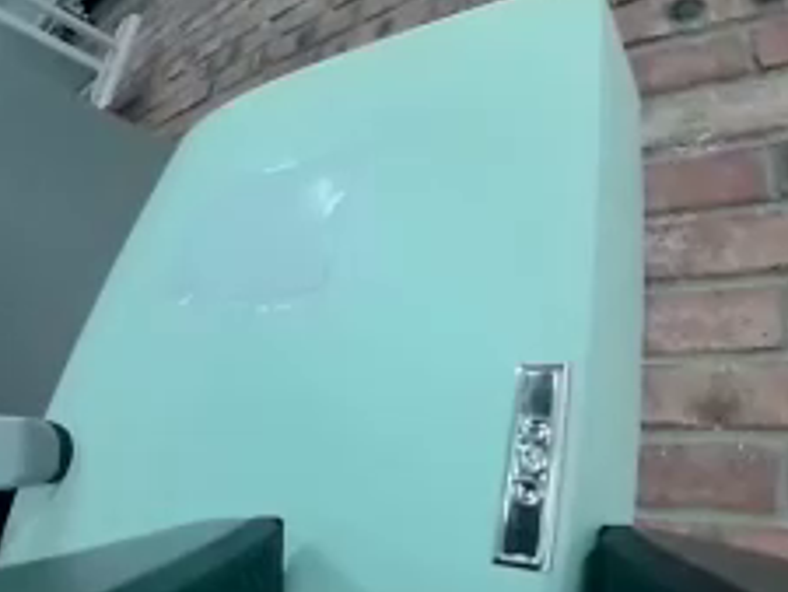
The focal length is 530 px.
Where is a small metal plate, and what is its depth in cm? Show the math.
Pixel: (537, 422)
Endpoints: (521, 564), (546, 366)
Size in pixels = √((546 − 521)² + (564 − 366)²) = 200 px
True size ≈ 3.5 cm
Depth = focal length × true size / size in pixels = 530 × 3.5 / 200 = 9.3 cm
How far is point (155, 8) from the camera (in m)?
1.293
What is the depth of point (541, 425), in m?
0.091
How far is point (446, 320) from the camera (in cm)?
10.7
